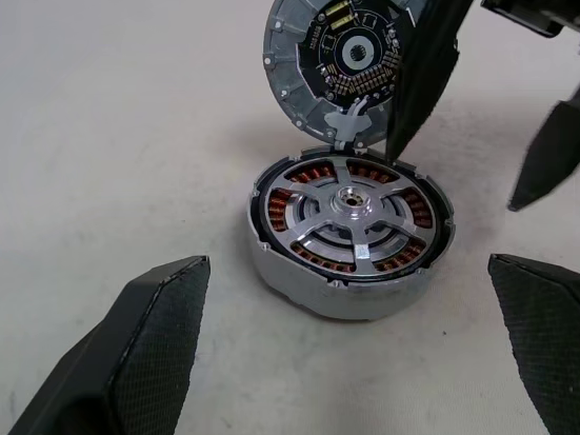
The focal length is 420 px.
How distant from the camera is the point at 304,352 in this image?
16.4 cm

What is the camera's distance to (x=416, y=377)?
156 mm

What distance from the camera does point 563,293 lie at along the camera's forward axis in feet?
0.24

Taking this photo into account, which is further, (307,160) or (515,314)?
(307,160)

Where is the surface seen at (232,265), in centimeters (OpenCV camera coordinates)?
(-2.7, 2.3, 19.6)

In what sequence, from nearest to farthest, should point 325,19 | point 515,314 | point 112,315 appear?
point 112,315 → point 515,314 → point 325,19

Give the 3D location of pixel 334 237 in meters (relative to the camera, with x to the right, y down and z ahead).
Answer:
(0.018, 0.008, 0.171)

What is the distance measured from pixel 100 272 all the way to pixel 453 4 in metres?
0.18

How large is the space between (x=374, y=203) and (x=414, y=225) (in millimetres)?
20

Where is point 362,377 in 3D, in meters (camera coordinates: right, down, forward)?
(0.028, 0.062, 0.156)

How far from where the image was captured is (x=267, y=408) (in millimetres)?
147

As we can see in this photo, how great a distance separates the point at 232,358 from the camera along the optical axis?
16.1 cm

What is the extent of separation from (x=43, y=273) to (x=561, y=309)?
0.656 ft

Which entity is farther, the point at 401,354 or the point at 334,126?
the point at 334,126

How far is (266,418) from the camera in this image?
0.474 feet

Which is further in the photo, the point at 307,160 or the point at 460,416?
the point at 307,160

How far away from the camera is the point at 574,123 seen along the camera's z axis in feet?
0.52

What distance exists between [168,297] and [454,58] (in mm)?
137

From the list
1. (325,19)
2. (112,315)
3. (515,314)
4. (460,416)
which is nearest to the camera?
(112,315)

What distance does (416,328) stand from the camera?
0.17 metres

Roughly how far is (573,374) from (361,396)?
0.307ft

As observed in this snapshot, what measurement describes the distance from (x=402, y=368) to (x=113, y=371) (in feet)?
0.42

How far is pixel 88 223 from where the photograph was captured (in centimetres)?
21.3
